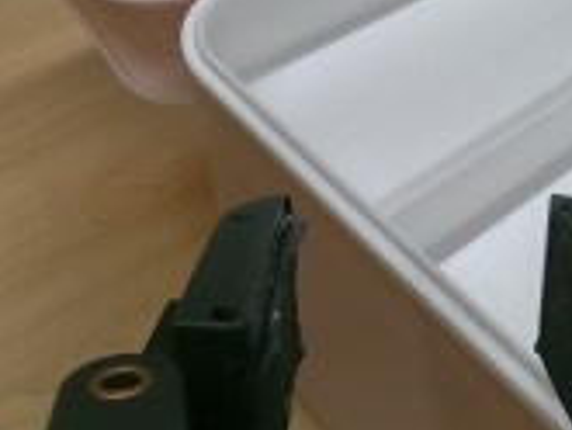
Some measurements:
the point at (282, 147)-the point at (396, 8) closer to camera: The point at (282, 147).
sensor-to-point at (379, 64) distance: 21 cm.
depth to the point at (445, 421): 17 cm.
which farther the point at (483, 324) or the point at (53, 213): The point at (53, 213).
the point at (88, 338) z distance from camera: 28 cm.
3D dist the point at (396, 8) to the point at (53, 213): 17 cm.
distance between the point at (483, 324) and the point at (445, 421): 5 cm.
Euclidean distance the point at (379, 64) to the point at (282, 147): 7 cm.
